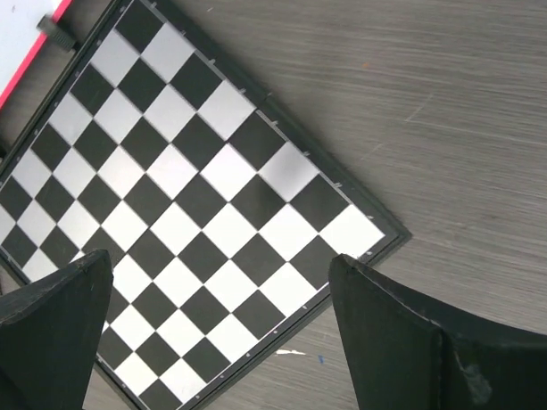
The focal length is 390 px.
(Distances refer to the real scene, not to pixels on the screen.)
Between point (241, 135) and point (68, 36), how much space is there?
18.0cm

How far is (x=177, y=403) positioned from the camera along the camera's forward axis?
14.66 inches

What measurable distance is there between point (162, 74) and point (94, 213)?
5.74 inches

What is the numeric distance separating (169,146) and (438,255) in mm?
244

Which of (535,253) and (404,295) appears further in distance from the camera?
(535,253)

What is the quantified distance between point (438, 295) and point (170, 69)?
0.964ft

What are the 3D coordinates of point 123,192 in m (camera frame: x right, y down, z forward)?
(-0.139, -0.011, 0.345)

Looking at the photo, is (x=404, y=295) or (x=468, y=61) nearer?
(x=404, y=295)

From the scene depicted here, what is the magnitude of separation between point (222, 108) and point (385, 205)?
15.7cm

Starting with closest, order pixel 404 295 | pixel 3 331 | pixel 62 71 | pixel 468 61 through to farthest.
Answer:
1. pixel 3 331
2. pixel 404 295
3. pixel 468 61
4. pixel 62 71

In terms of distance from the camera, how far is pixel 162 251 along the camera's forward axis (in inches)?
13.73

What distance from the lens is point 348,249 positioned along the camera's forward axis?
0.322 metres

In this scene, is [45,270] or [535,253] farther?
[45,270]

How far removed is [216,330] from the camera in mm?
354

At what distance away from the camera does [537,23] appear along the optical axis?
0.299m

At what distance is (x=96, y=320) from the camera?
124 millimetres

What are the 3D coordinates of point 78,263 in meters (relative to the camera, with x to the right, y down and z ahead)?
(-0.065, 0.019, 0.120)

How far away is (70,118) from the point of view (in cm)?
34.1

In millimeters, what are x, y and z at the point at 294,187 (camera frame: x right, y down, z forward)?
(16, -14, 321)

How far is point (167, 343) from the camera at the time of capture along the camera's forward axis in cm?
36.3

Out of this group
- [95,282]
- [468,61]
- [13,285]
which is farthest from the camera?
[13,285]

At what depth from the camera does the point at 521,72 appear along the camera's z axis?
0.305 meters

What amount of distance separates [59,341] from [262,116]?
25.1cm
